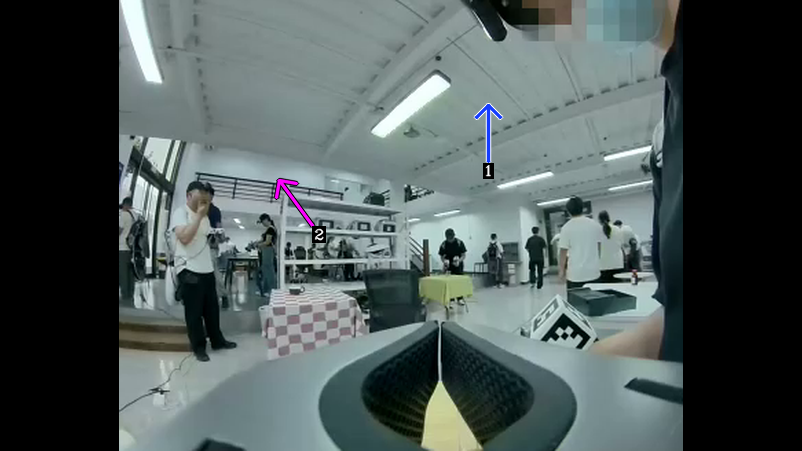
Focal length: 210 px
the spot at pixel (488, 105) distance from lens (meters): 2.39
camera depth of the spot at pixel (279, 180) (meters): 7.61
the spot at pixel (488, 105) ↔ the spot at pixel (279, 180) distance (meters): 7.83
